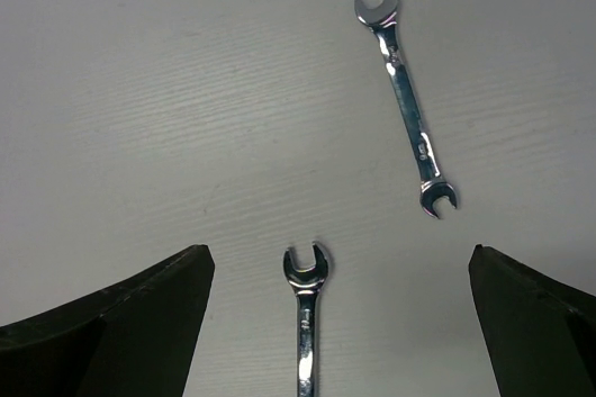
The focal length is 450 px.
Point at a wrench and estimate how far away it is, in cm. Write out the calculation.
Position in the image: (380, 18)
Endpoints: (377, 7), (440, 197)
Size in the image = sqrt((440 - 377)^2 + (197 - 7)^2) = 200 px
True size ≈ 11.2 cm
Depth = focal length * true size / size in the image = 450 * 11.2 / 200 = 25.2 cm
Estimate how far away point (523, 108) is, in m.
0.239
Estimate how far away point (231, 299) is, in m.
0.280
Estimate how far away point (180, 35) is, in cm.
27.1
